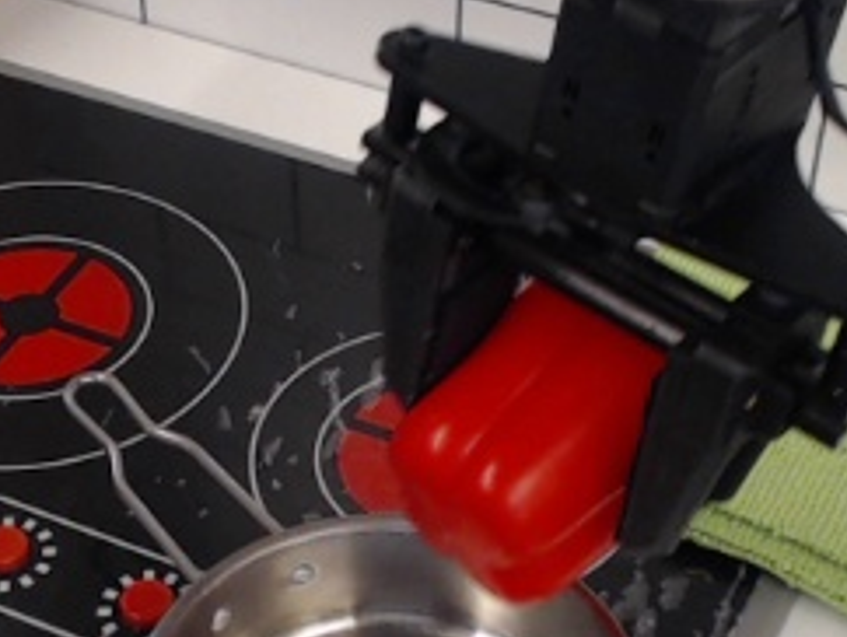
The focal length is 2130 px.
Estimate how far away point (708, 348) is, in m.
0.343
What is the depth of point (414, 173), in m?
0.367
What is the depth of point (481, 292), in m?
0.392
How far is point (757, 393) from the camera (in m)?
0.342
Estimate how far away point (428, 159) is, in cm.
36.9
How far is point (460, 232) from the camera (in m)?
0.369
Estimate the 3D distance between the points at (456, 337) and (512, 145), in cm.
5.1
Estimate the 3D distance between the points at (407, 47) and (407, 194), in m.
0.025
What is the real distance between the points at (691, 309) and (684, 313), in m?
0.001
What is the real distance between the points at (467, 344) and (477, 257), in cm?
2.3
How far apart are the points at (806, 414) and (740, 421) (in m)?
0.011
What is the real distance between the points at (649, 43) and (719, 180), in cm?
3.2
